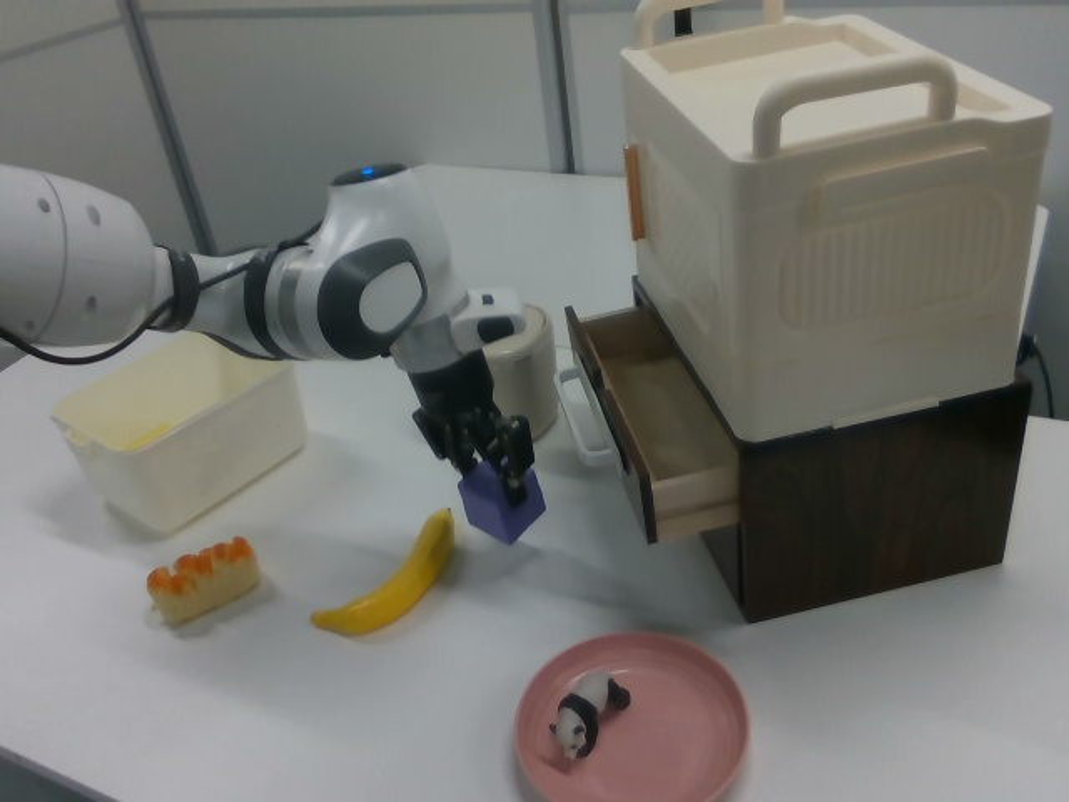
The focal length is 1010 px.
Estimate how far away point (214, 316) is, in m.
0.84
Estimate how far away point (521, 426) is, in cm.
94.6
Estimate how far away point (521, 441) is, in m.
0.96
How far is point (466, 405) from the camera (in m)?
0.94
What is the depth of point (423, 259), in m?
0.86
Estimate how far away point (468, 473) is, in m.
1.03
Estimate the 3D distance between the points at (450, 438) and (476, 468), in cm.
6.4
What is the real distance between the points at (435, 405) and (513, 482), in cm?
11.6
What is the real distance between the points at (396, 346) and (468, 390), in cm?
7.8
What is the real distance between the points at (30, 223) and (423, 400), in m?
0.42
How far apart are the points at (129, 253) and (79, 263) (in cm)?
3.6
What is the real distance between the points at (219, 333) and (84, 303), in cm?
23.6
